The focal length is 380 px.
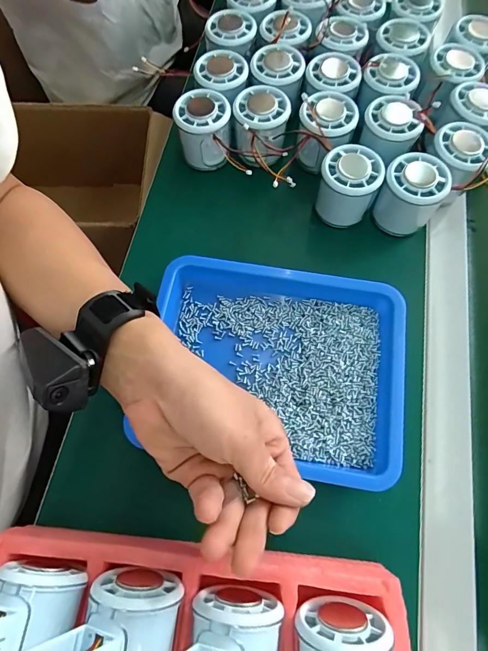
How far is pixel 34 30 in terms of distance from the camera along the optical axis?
0.600 m

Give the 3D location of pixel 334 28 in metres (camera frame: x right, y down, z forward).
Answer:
(0.098, -0.319, 0.409)

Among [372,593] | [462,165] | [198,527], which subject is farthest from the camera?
[462,165]

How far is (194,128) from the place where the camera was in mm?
375

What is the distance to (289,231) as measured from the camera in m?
0.430

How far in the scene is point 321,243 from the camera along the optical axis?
420 mm

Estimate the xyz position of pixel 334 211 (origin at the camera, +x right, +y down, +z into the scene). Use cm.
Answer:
(9.0, -11.2, 37.6)

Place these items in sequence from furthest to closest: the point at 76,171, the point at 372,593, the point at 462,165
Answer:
the point at 76,171 > the point at 462,165 > the point at 372,593

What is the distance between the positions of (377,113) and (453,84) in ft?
0.292

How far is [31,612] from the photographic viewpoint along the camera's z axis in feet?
0.731

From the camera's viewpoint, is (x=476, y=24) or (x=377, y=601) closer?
(x=377, y=601)

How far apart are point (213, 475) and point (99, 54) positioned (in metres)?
0.644

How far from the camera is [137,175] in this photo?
2.175 feet

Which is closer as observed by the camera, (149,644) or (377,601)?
(149,644)

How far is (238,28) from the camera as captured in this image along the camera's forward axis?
1.395 feet

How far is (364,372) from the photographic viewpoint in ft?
1.082

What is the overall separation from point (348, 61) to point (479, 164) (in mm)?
170

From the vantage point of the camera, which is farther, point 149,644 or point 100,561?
point 100,561

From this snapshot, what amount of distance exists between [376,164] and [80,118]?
19.26 inches

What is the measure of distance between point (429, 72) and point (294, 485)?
447 mm

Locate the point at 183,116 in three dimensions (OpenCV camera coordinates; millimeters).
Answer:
(-60, -206, 376)

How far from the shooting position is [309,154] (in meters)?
0.397

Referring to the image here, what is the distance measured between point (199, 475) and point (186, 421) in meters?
0.043
